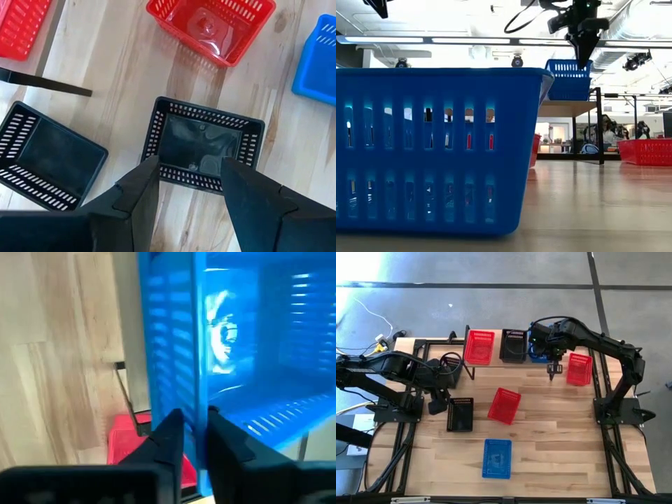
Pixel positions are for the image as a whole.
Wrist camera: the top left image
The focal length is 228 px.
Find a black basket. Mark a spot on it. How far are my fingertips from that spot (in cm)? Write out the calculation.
Where the fingertips would meet: at (194, 167), depth ≈ 11.0 cm
Black basket: at (204, 143), depth ≈ 36.9 cm
Ahead = object depth - fingertip depth = 36.9 - 11.0 = 25.9 cm
Right of the fingertips ≈ 3.9 cm
Down from the fingertips ≈ 0.5 cm
Total distance = √(ahead² + right² + down²) = √(25.9² + 3.9² + 0.5²) = 26.2 cm
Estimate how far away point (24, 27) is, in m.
0.209
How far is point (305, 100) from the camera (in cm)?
37.3
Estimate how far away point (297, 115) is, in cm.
37.2
